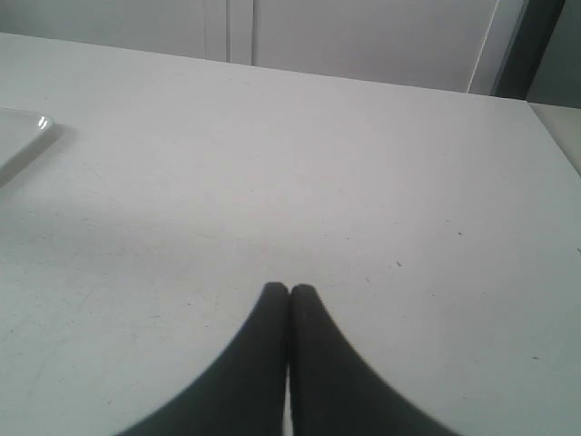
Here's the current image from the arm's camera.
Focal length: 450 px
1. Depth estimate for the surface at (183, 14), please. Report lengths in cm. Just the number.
106.4
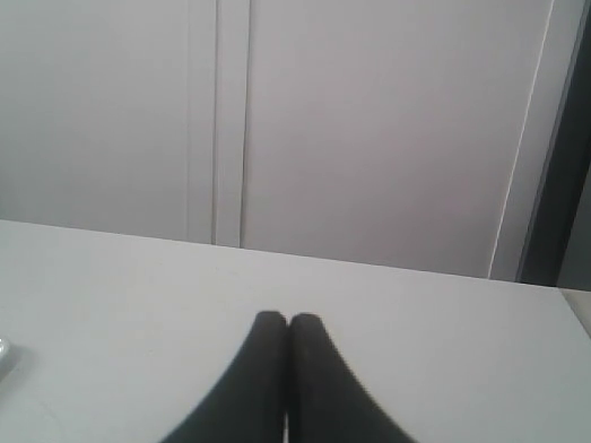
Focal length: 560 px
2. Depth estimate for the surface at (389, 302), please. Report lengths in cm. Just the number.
66.9
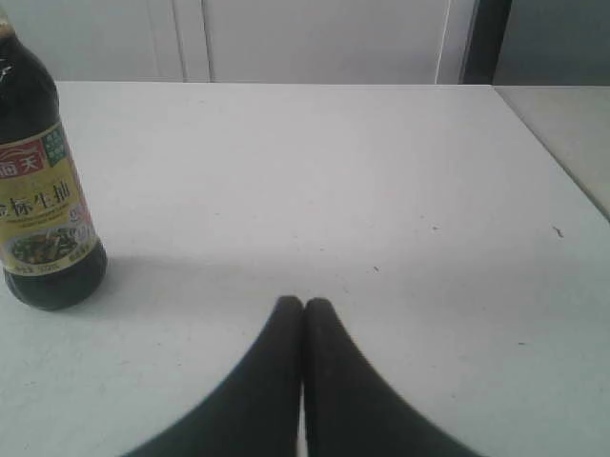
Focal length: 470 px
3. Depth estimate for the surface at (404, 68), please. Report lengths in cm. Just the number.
108.8
